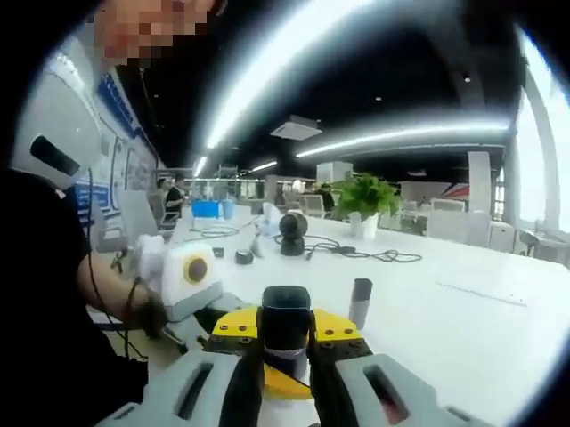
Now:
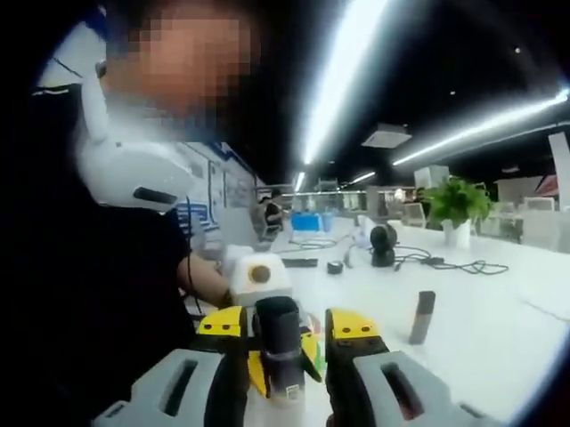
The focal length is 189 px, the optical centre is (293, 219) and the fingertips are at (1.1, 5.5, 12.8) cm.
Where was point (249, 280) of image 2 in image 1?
[185, 278]
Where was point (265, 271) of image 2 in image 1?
[202, 265]
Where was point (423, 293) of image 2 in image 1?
[358, 280]
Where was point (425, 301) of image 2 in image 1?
[361, 288]
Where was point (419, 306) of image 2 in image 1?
[355, 293]
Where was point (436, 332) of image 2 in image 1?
[373, 316]
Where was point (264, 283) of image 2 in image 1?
[200, 280]
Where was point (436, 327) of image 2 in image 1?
[369, 311]
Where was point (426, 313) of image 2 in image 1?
[363, 300]
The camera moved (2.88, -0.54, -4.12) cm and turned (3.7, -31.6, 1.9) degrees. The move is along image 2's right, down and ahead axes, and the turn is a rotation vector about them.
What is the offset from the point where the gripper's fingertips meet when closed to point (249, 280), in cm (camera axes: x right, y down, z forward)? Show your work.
Same point in image 1: (185, 278)
Lens distortion: too large to triangulate
Estimated depth ≈ 18.5 cm
Right of the camera ≈ -4.6 cm
Down from the camera ≈ 6.4 cm
Offset = (right, down, depth) − fingertips = (-4.6, 6.4, 18.5) − (1.1, 5.5, 12.8) = (-5.7, 0.9, 5.7) cm
Between the fingers? no
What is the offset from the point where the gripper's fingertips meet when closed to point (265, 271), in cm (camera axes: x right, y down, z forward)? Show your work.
Same point in image 1: (202, 265)
Lens distortion: too large to triangulate
Estimated depth ≈ 19.7 cm
Right of the camera ≈ -3.0 cm
Down from the camera ≈ 5.7 cm
Offset = (right, down, depth) − fingertips = (-3.0, 5.7, 19.7) − (1.1, 5.5, 12.8) = (-4.1, 0.2, 6.9) cm
Between the fingers? no
